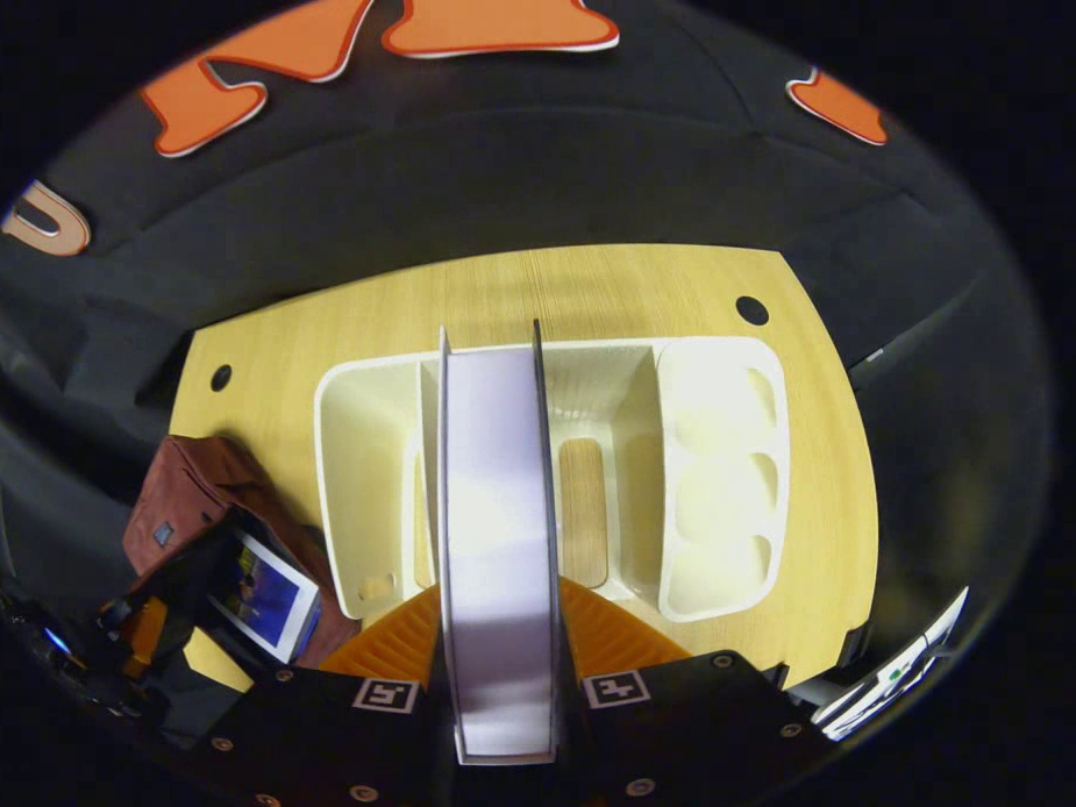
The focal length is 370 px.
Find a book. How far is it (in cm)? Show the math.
Position in the image: (498, 548)
Opposite edges: (440, 558), (557, 554)
Span in the image = √((557 − 440)² + (558 − 554)²) = 117 px
True span ≈ 3.9 cm
Distance from the camera = focal length × true span ÷ span in the image = 370 × 3.9 ÷ 117 = 12.3 cm
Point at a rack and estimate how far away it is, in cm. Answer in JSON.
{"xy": [719, 465], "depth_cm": 22.8}
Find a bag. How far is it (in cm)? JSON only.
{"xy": [190, 494], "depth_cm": 37.7}
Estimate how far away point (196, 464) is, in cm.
36.7
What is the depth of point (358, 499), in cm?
31.8
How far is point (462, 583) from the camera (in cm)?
11.3
